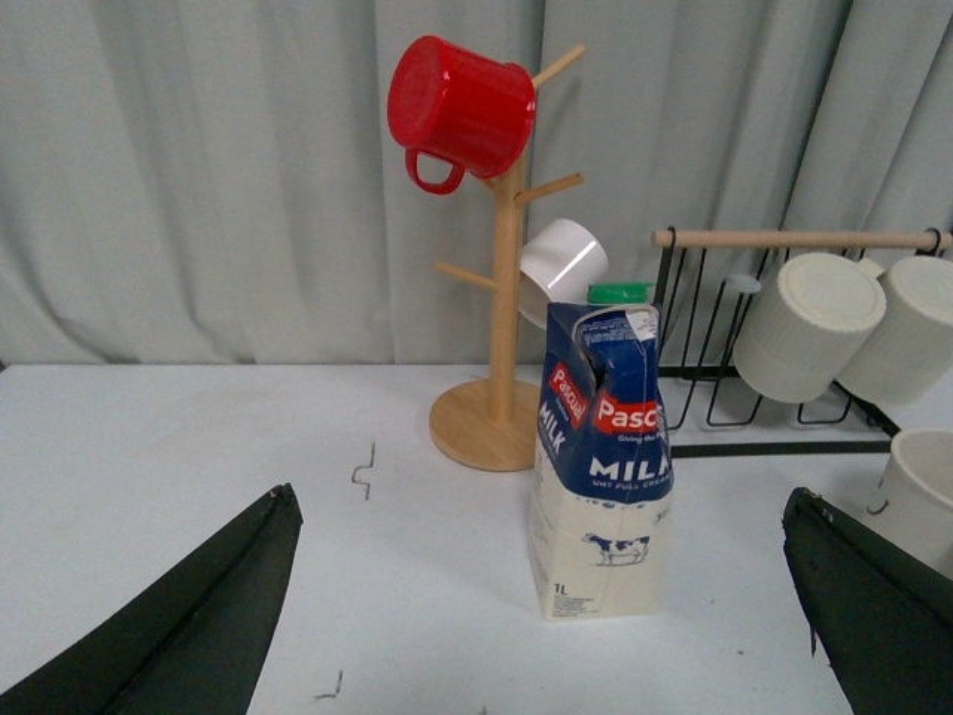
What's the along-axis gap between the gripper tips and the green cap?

19.4 cm ahead.

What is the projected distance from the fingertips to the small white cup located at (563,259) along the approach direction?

Roughly 36.6 cm ahead of the tips.

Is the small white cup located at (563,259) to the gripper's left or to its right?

It's right for the small white cup located at (563,259).

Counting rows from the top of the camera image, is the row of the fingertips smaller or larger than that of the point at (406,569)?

The row number is smaller for the fingertips.

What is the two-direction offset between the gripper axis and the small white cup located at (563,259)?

The sideways and vertical offset from the gripper's axis to the small white cup located at (563,259) is 6.0 cm to the right and 9.1 cm down.

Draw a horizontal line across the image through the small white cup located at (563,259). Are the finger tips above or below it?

In the image, the finger tips are below the small white cup located at (563,259).

